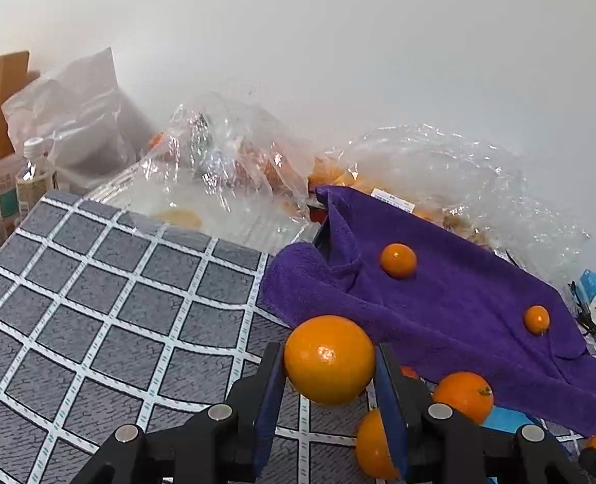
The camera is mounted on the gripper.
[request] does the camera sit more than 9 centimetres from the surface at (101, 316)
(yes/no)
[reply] yes
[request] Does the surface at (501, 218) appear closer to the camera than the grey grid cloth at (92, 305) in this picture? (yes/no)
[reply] no
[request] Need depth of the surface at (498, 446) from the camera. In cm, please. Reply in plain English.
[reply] The distance from the camera to the surface at (498, 446) is 5.5 centimetres.
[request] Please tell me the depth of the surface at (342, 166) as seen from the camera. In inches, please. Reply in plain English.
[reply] In this image, the depth of the surface at (342, 166) is roughly 16.0 inches.
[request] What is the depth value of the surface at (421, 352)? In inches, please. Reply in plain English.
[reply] The distance from the camera to the surface at (421, 352) is 7.2 inches.
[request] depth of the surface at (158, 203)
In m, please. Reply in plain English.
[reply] The surface at (158, 203) is at a depth of 0.263 metres.
